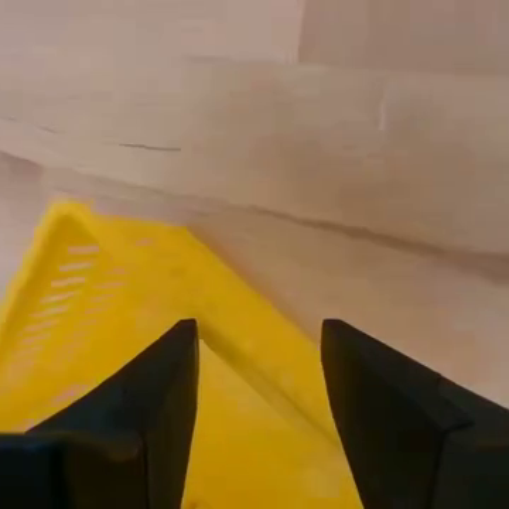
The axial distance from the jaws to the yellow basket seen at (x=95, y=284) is 8.2 cm.
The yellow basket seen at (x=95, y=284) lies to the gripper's left.
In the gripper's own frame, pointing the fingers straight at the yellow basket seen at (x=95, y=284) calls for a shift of 6.4 cm left and 2.3 cm down.
